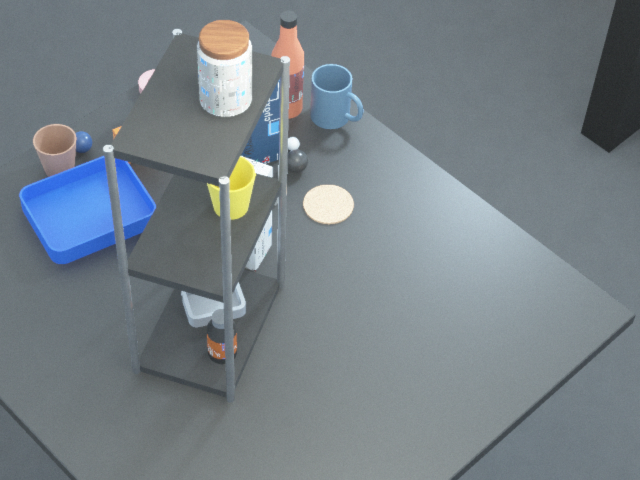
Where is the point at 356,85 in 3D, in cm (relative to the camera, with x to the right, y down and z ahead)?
(10.1, -42.8, 375.0)

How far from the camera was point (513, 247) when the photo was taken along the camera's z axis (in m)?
2.401

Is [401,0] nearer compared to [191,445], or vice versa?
[191,445]

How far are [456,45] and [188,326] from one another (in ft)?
6.117

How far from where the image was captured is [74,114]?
3.643 m

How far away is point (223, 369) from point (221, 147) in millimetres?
515

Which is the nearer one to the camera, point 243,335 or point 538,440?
point 243,335

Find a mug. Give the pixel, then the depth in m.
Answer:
(332, 97), 2.502 m

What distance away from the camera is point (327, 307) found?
7.557ft

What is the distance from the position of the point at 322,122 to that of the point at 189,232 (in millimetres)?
591

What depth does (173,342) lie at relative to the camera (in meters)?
2.228

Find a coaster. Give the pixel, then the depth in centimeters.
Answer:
(328, 204), 244.4 centimeters

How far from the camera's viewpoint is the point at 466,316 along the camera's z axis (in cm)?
230.1

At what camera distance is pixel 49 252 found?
2.336m

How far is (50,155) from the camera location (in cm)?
239.8

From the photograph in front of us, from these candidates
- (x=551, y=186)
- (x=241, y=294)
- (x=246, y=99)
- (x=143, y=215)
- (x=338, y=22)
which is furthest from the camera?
(x=338, y=22)

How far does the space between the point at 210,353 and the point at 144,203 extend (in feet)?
1.217

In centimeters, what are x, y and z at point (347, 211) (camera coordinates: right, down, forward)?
(5.0, -5.1, 243.5)

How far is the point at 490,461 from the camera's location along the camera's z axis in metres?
3.013
